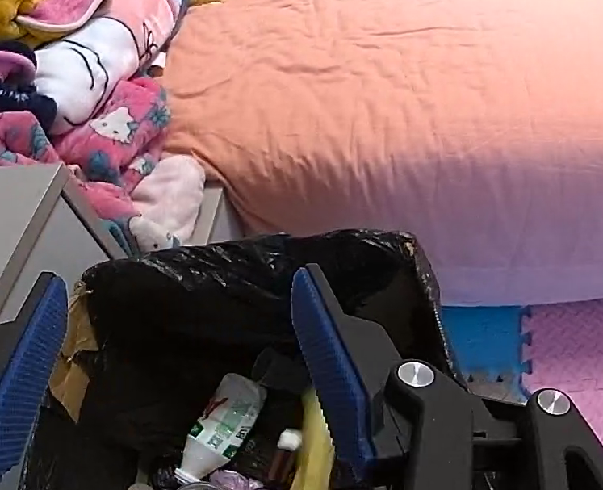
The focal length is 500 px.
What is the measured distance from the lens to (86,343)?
44.8 centimetres

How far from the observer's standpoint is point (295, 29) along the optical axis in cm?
97.6

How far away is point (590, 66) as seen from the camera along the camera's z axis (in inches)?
29.67

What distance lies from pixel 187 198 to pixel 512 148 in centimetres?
51.9

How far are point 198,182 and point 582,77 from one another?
2.295 feet

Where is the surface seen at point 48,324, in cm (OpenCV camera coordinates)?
(-5.6, 2.0, 10.1)

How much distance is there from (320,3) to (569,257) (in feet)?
2.467

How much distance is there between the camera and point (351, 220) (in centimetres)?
82.3

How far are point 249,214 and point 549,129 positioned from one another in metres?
0.525

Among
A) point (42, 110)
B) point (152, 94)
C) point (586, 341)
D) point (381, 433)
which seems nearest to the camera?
point (381, 433)

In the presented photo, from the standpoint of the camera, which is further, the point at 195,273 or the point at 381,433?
the point at 195,273

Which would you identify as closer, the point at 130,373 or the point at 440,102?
the point at 130,373

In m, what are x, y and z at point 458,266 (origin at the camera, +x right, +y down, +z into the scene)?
(0.283, 0.046, 0.859)

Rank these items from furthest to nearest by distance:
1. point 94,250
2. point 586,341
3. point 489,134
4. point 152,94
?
point 586,341
point 152,94
point 489,134
point 94,250

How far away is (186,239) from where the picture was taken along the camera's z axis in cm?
71.7

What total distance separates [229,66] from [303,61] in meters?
0.153

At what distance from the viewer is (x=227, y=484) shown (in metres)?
0.490

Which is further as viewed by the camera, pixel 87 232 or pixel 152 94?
pixel 152 94

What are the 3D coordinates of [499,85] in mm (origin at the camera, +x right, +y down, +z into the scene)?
(352, -251, 777)

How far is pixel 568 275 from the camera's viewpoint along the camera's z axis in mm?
854

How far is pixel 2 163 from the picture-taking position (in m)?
0.516

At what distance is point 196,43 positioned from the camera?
101.5cm

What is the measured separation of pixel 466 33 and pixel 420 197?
0.364m
